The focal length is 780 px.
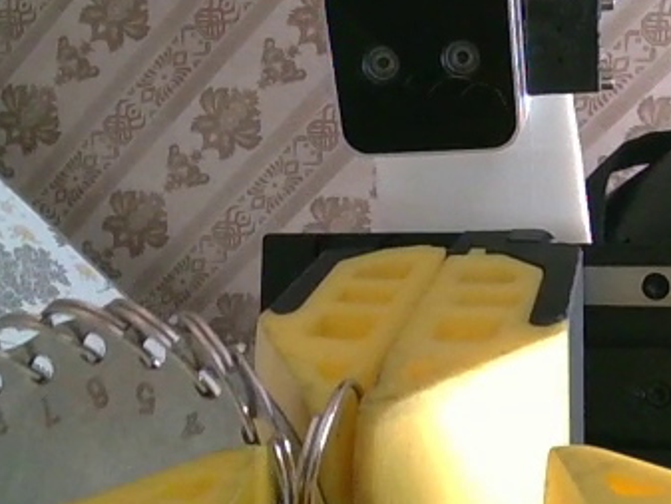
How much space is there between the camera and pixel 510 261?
142mm

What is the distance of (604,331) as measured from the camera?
170 mm

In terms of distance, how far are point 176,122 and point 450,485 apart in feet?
2.168

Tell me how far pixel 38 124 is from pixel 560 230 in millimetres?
670

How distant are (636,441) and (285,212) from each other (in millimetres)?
583

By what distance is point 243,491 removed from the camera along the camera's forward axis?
82 mm

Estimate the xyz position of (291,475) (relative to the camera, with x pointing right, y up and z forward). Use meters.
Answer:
(-0.005, -0.027, 0.097)

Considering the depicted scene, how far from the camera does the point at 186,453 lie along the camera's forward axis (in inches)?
4.12

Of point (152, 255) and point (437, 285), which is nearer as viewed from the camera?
point (437, 285)

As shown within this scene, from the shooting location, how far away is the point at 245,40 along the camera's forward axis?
0.691m

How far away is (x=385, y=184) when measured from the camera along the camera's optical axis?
18.9 centimetres

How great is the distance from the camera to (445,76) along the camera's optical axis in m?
0.165

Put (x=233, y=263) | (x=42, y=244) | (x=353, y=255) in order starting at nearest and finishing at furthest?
(x=353, y=255)
(x=42, y=244)
(x=233, y=263)

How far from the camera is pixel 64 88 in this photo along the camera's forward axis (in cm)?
73.5

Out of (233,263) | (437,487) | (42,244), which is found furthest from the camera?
(233,263)

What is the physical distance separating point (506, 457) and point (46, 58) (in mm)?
720

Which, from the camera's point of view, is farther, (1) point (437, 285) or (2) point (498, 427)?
(1) point (437, 285)

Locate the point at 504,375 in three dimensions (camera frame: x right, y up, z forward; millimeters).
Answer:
(23, -17, 106)

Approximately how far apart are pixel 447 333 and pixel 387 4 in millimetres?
79

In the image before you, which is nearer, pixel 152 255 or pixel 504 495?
pixel 504 495

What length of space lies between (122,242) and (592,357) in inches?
25.87

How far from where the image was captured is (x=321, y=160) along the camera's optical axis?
70.8cm

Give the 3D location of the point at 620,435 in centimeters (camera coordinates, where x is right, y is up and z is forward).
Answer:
(6.0, -3.9, 16.2)
